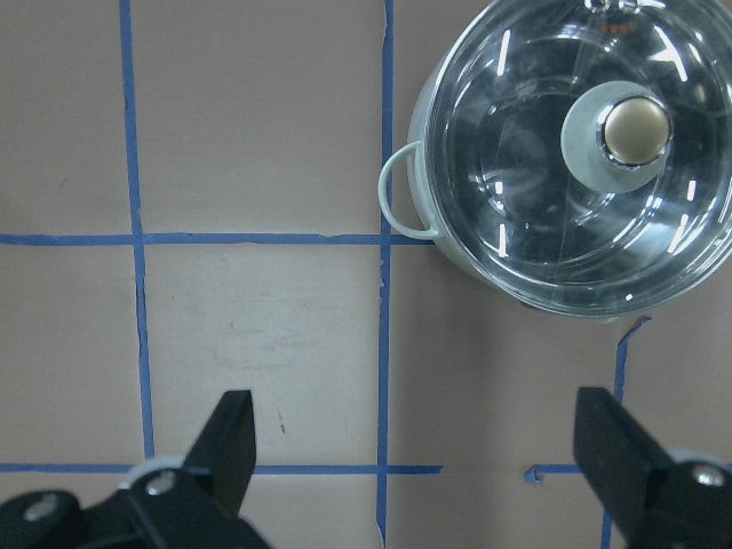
Checking: how far is the spot at pixel 246,431 from my camera right now, in millimeters? Digits only.
136

What's the camera depth reading for the spot at pixel 73,148, in millimeters? Digits only.
479

Estimate the camera's range to the spot at pixel 260,190. [millimeters] Digits only.
492

closer to camera: the spot at pixel 662,225 or the spot at pixel 581,335?
spot at pixel 662,225

